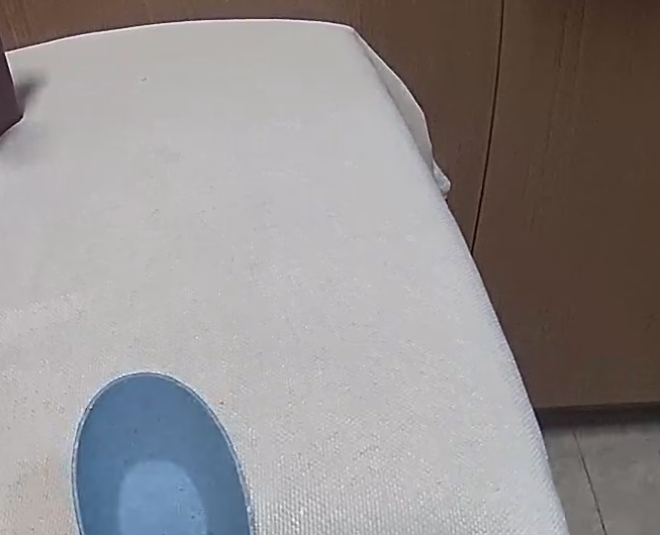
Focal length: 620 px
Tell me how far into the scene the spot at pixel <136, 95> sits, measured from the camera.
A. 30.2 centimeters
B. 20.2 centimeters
A

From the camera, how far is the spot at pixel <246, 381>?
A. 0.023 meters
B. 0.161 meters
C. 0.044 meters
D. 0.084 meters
B

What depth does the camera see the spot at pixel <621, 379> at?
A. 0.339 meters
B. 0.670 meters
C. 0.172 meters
B

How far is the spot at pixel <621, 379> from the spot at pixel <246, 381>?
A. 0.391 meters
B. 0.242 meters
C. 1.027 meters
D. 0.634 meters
D

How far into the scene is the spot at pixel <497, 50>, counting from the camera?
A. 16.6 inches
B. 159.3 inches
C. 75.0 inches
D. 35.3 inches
A

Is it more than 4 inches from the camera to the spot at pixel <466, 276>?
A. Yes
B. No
A

